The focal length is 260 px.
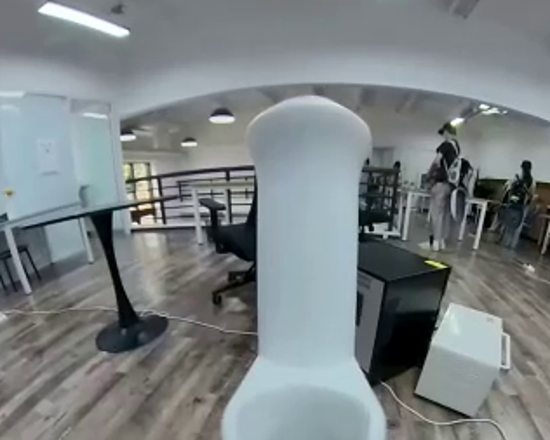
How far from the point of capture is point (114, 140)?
4.436 m

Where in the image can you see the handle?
[308,298]

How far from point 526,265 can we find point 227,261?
3.760 m

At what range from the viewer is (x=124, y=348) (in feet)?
3.813

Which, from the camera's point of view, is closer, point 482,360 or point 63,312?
point 482,360

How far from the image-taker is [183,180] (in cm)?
461.1

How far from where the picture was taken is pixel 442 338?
0.728m

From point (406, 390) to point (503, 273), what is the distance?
2.428 m

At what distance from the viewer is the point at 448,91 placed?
3.162 m

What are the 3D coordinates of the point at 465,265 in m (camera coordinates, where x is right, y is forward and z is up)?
(2.074, 2.446, -0.364)

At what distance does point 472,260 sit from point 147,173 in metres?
5.864

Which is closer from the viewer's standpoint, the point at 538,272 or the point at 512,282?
the point at 512,282

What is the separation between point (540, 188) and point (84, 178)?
7781mm

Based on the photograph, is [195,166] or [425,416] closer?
[425,416]

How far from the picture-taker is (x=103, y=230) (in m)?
1.231

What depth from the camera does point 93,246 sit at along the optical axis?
3.738 meters

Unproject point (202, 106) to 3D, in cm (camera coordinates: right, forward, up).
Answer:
(-140.7, 536.1, 225.7)

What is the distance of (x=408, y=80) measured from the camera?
3294 millimetres
